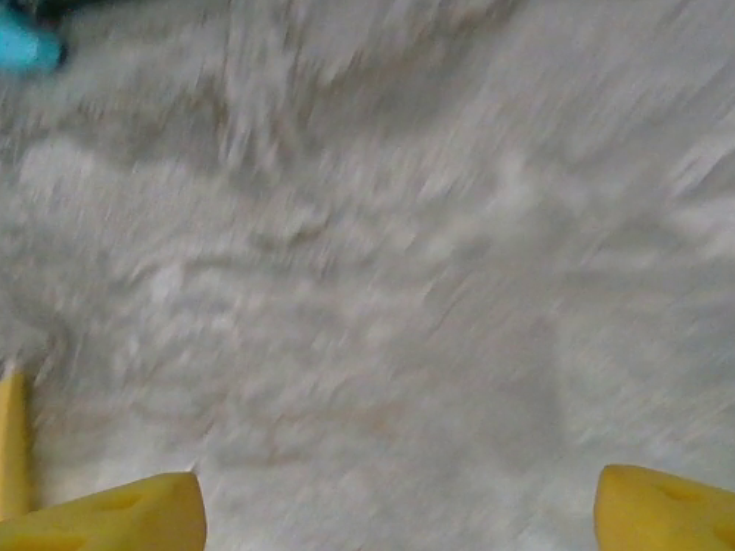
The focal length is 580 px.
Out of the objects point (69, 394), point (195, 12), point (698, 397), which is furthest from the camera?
point (69, 394)

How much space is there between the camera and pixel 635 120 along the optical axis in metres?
0.18

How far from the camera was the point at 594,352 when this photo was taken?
0.576 feet

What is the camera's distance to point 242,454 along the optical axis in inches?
9.59

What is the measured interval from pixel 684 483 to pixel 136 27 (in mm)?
325

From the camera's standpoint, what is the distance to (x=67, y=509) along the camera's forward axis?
0.262ft

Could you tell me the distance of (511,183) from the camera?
194mm

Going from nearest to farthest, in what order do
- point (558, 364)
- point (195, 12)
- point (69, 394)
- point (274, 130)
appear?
point (558, 364)
point (274, 130)
point (195, 12)
point (69, 394)

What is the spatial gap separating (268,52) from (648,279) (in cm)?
18.5

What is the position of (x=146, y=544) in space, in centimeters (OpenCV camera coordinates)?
(-2.9, 3.6, 7.7)

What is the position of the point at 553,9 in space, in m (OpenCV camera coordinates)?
(0.063, -0.091, 0.193)

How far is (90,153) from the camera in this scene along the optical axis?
1.041ft

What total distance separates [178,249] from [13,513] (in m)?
0.16

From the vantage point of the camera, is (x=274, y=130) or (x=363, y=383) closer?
(x=363, y=383)

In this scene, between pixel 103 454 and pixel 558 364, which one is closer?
pixel 558 364

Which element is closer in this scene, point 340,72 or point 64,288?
point 340,72

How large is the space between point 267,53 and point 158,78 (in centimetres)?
7.1

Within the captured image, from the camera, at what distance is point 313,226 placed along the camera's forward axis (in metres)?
0.24

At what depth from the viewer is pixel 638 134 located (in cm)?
17.5

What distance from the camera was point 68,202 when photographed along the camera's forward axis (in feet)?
1.06

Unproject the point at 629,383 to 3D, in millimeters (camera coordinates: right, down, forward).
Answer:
(79, 33, 169)

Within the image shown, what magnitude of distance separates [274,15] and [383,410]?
0.18 meters

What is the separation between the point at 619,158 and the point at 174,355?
20.6 centimetres
